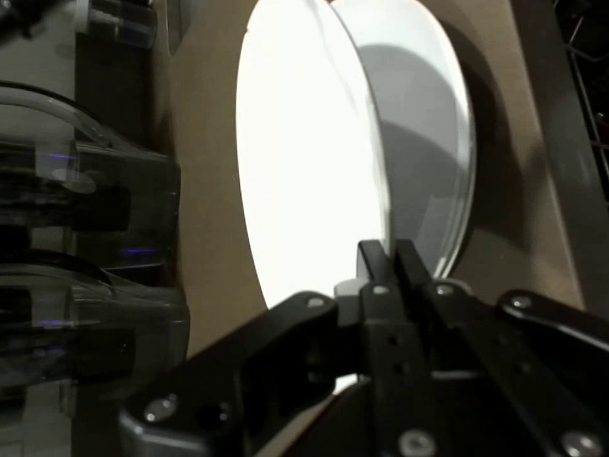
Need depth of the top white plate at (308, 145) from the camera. 0.261 metres
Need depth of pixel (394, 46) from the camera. 0.238 metres
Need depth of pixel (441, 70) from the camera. 0.208 metres
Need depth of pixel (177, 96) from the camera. 0.620 metres
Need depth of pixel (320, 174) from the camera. 0.254 metres
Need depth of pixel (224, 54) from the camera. 0.490 metres
